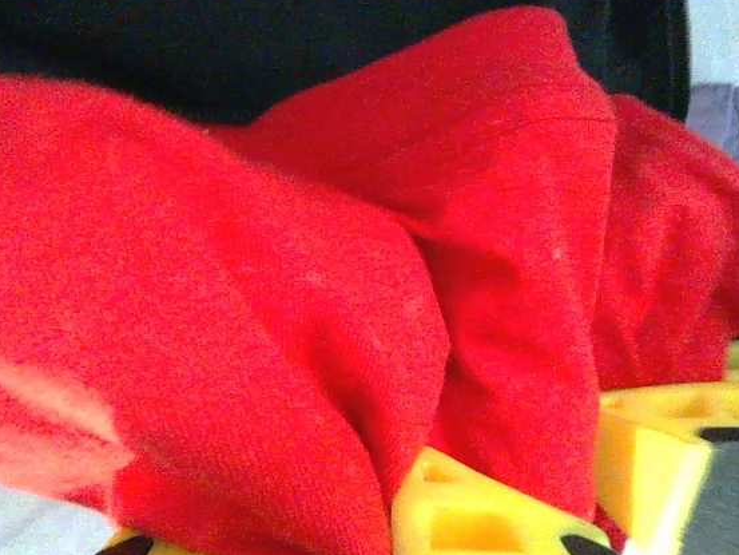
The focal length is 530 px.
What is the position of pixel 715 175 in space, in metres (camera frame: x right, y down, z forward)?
(0.089, -0.026, 0.138)

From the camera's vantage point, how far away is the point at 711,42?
489 mm

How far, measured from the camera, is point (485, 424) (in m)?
0.087

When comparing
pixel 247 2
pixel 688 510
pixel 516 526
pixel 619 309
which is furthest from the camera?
pixel 247 2

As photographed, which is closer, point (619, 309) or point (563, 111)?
point (563, 111)

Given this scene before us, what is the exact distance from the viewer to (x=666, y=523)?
4.42 inches

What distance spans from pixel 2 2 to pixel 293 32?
0.098 metres

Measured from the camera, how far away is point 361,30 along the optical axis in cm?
22.8

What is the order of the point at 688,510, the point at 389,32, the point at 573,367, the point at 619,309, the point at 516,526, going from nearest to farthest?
the point at 516,526
the point at 573,367
the point at 688,510
the point at 619,309
the point at 389,32

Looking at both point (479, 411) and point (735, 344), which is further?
point (735, 344)

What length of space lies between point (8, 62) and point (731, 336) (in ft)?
0.756

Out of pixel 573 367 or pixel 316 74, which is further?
pixel 316 74

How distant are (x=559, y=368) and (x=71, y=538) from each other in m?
0.213

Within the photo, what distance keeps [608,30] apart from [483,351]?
0.255 meters

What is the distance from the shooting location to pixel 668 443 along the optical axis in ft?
0.361

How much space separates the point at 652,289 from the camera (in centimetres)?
13.4

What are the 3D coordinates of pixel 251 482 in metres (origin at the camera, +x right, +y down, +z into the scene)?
(-0.012, 0.022, 0.055)

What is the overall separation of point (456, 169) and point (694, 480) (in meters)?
0.080

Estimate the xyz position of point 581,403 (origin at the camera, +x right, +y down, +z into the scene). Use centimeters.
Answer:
(3.5, 2.0, 8.6)

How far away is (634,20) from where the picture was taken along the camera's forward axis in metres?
0.272

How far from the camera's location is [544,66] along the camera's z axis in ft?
0.312

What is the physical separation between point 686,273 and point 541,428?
76mm

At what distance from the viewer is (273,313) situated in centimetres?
6.2
